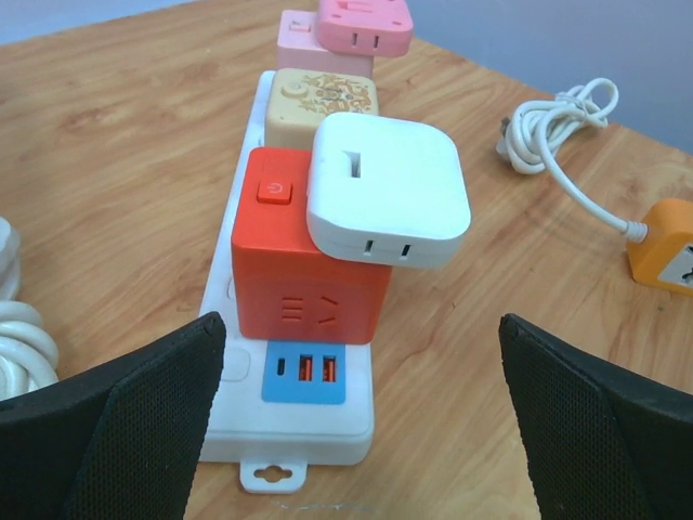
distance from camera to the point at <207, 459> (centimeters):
19.1
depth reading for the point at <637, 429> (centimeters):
7.2
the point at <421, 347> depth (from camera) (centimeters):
24.7
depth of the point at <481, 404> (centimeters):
22.6
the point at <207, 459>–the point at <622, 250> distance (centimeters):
29.3
